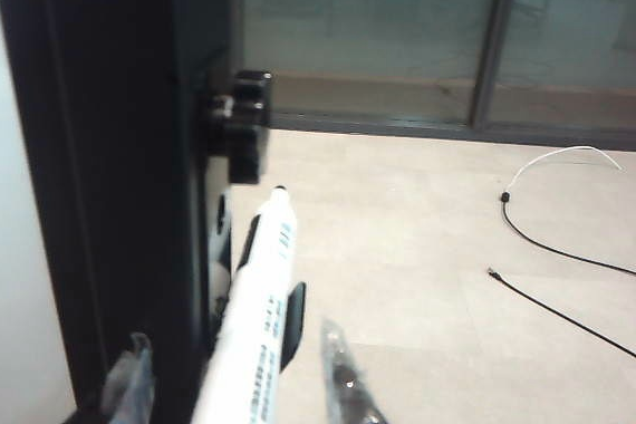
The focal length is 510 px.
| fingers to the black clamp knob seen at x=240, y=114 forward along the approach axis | 0.7 inches |
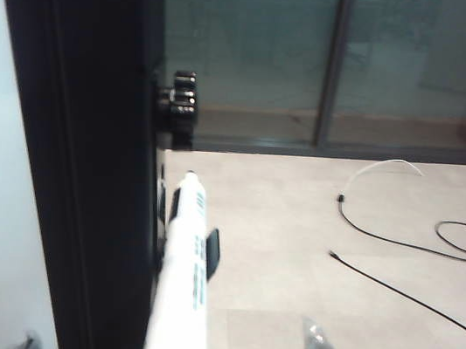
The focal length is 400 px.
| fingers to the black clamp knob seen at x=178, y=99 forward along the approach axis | 1.5 inches |
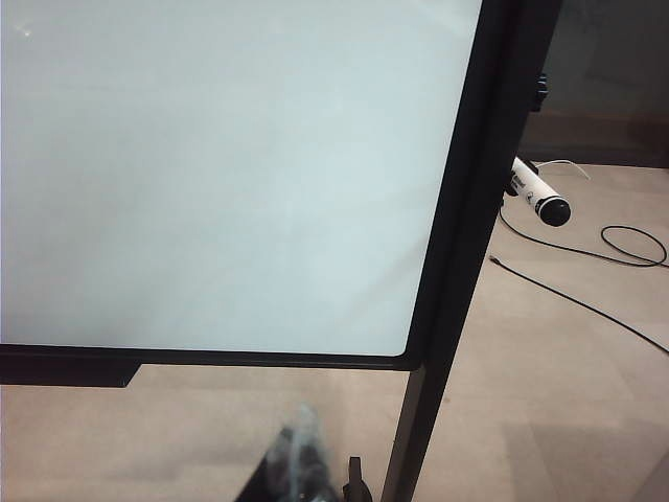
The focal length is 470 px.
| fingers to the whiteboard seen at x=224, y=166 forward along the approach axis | 8.3 inches |
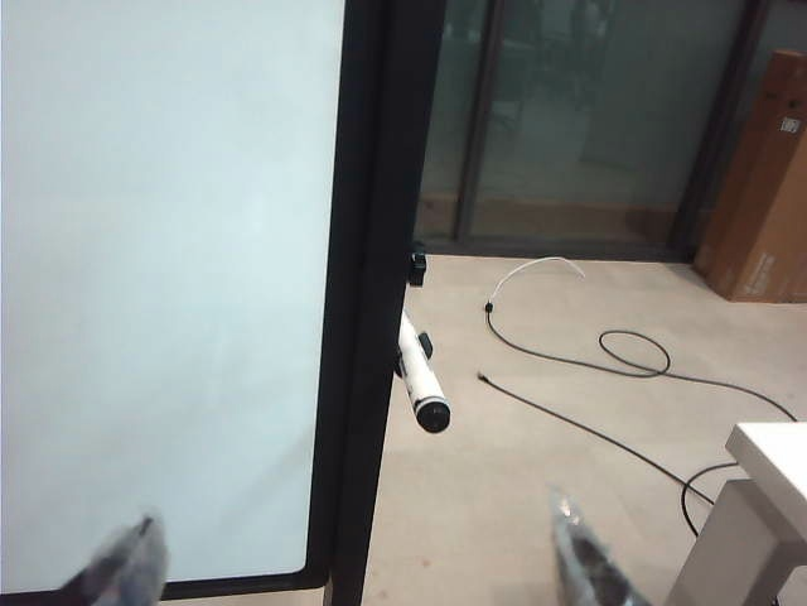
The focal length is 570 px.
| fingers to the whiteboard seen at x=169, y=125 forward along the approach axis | 6.6 inches |
